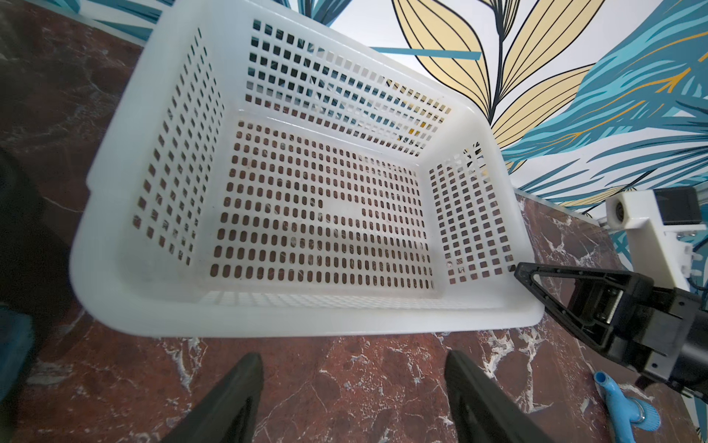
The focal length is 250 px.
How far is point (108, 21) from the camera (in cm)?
27.8
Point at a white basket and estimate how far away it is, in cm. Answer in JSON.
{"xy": [303, 200], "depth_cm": 28.4}
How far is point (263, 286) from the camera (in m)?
0.23
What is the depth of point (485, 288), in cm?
28.0
